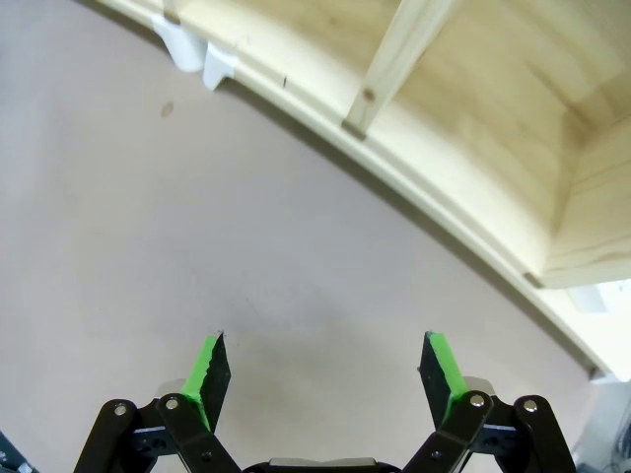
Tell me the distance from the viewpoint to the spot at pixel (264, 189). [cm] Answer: 29.8 cm
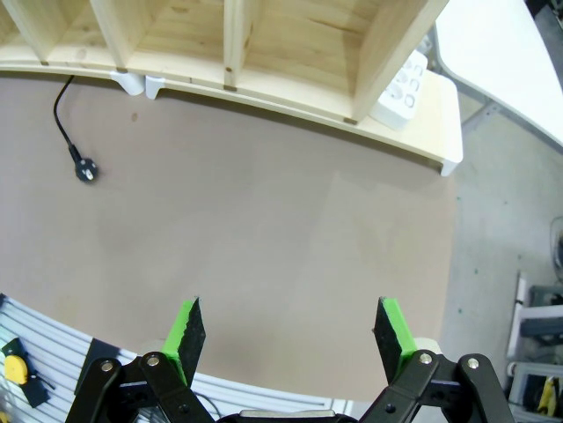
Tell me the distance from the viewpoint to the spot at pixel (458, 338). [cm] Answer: 139.8 cm
